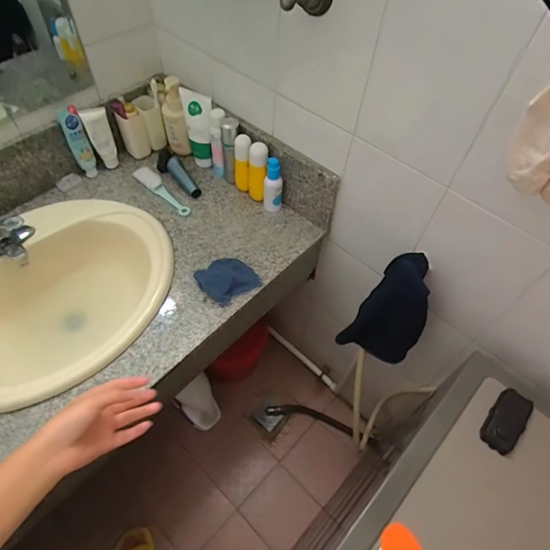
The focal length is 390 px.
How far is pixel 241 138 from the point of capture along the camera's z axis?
0.909 m

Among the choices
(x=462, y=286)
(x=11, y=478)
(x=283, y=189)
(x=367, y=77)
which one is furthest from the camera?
(x=283, y=189)

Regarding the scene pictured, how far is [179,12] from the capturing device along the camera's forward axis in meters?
0.891

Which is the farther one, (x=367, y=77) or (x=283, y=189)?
(x=283, y=189)

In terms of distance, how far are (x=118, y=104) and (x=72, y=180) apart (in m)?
0.229

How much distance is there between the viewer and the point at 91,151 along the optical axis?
3.282 ft

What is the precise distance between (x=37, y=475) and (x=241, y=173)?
0.749 meters

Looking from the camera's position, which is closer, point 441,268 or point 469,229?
point 469,229

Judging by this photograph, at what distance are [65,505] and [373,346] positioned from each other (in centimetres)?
106.1

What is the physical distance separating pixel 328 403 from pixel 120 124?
1.198 m

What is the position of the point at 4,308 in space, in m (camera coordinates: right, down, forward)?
(-0.609, 0.077, 0.886)

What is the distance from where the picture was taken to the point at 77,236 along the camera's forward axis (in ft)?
3.141

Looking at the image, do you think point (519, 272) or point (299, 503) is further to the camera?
point (299, 503)

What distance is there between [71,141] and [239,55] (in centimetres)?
44.8

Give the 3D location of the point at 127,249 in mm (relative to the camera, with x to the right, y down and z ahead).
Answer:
(-380, -66, 1017)

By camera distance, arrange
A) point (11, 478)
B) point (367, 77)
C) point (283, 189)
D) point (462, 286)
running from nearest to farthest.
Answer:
1. point (11, 478)
2. point (367, 77)
3. point (462, 286)
4. point (283, 189)

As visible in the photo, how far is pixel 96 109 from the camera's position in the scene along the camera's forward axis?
0.971 meters

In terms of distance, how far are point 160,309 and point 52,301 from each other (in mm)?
334

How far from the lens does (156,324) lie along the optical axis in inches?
31.02

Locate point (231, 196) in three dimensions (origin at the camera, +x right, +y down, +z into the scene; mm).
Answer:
(-113, -203, 1015)

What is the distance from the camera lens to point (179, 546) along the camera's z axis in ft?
3.974

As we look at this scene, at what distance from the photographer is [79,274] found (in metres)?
0.978

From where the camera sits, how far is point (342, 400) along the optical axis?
4.755ft
